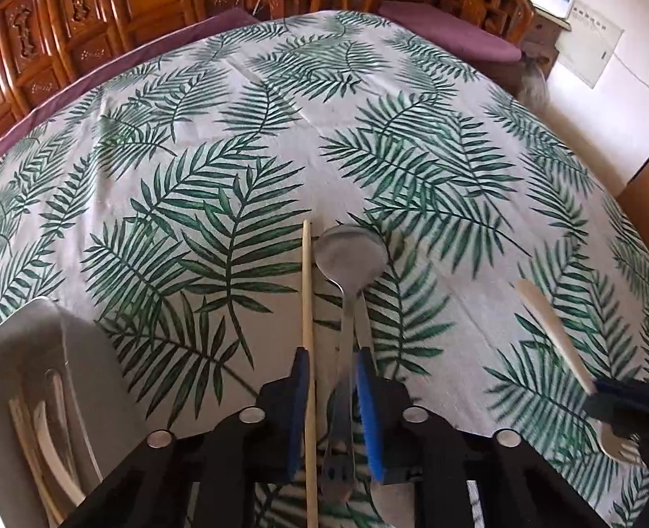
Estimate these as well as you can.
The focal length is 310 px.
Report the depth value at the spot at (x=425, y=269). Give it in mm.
183mm, roughly.

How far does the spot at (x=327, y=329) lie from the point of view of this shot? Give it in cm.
Around 16cm.

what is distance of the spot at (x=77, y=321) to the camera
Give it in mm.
Close to 122mm.

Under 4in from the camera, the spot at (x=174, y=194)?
Nope

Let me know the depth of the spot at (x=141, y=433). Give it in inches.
Close to 5in.

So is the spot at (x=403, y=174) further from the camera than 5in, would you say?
Yep

